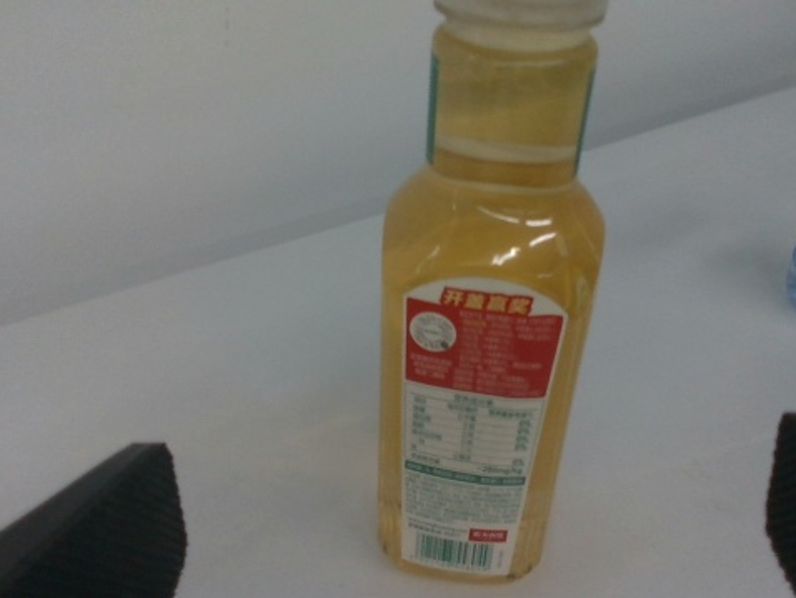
Give the along-axis distance from the fingertip plane to the bottle located at <482, 317>. Report lengths in centimeters. 7.6
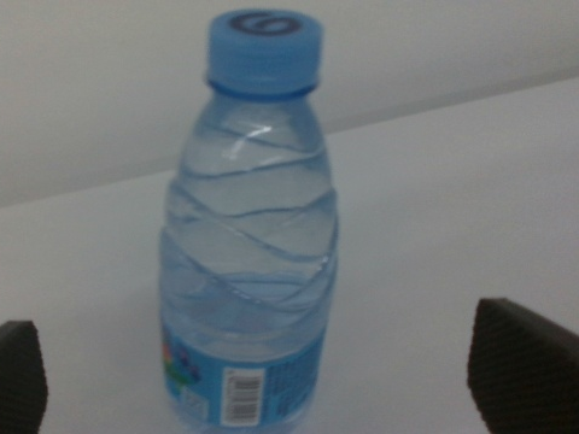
Give the along-axis distance from the fingertip plane to the bottle located at <251, 242>. Report lengths in centimeters. 5.8
